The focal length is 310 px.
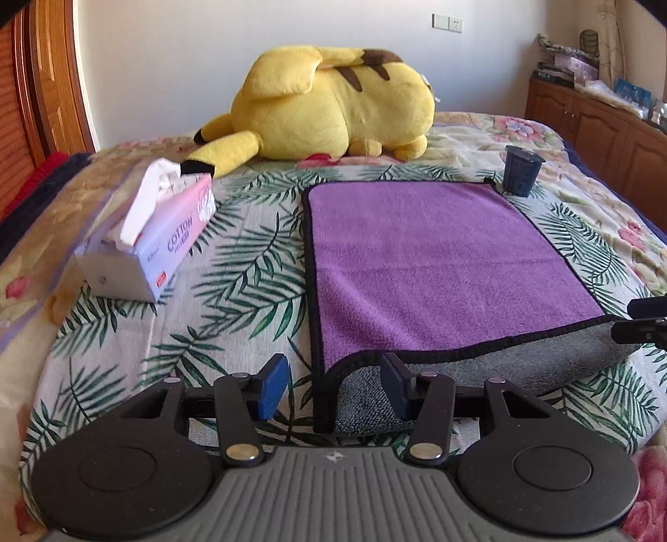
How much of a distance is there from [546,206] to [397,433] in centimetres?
42.4

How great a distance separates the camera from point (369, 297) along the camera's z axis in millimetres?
236

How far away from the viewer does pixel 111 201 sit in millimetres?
395

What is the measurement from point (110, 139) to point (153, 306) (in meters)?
1.68

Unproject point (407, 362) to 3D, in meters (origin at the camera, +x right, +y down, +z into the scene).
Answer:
(0.042, 0.043, 0.177)

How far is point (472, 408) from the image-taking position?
9.1 cm

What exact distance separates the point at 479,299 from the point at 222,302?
0.21 meters

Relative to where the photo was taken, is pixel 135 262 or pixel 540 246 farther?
pixel 540 246

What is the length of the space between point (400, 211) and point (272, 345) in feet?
0.71

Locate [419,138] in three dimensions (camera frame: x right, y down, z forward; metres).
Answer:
(0.160, -0.291, 0.536)

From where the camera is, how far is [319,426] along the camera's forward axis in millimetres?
151

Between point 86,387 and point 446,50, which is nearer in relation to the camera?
point 86,387

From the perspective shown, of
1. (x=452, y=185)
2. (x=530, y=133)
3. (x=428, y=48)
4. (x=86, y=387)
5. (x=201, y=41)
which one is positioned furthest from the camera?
(x=428, y=48)

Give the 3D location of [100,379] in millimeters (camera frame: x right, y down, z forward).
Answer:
(-176, 67, 174)

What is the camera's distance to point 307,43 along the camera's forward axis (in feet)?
3.61

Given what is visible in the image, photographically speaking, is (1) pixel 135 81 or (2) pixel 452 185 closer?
(2) pixel 452 185

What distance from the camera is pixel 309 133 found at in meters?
0.47

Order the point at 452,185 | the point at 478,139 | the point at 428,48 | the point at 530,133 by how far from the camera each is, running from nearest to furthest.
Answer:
the point at 452,185, the point at 478,139, the point at 530,133, the point at 428,48

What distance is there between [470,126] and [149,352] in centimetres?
88.8

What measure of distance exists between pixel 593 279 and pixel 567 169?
551mm

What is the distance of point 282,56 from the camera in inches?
15.86

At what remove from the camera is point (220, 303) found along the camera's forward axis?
0.765ft

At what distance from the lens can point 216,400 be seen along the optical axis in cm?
8.0
